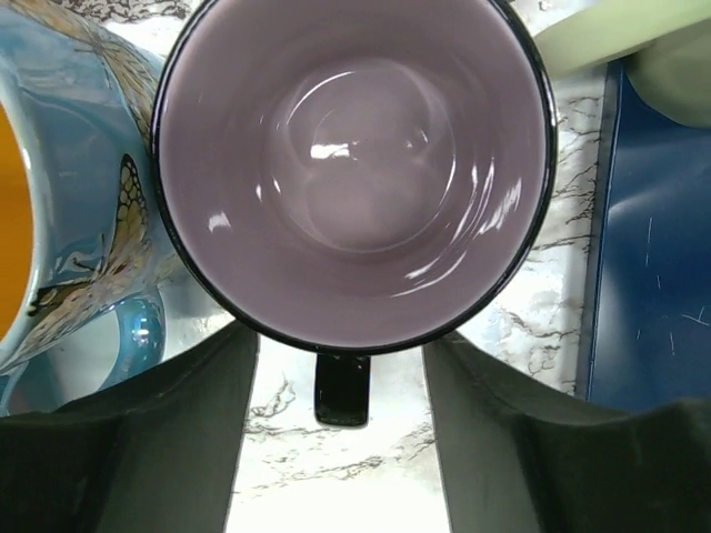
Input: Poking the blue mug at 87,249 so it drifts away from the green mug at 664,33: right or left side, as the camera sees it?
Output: Right
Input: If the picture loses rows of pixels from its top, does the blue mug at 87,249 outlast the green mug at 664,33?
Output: Yes
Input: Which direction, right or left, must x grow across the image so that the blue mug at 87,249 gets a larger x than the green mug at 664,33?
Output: Left
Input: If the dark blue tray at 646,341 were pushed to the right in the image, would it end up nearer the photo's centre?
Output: No
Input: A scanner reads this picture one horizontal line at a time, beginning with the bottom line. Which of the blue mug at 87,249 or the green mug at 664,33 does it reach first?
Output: The blue mug
